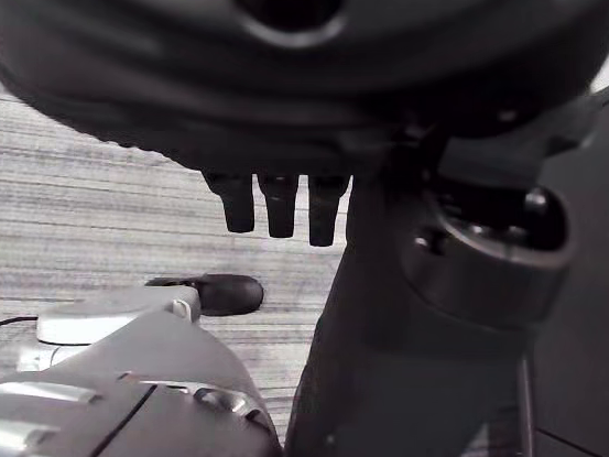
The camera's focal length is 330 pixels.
Give me the range from the camera to the spot at 390,421. No need to be exact.
Around 7 cm.

Can you tell how much farther the camera is from the spot at 43,172 than from the spot at 93,90? No need to be exact.
Around 52 cm deeper.

Am I right that the spot at 235,273 is closer to the camera than the spot at 173,302, or not?
No.

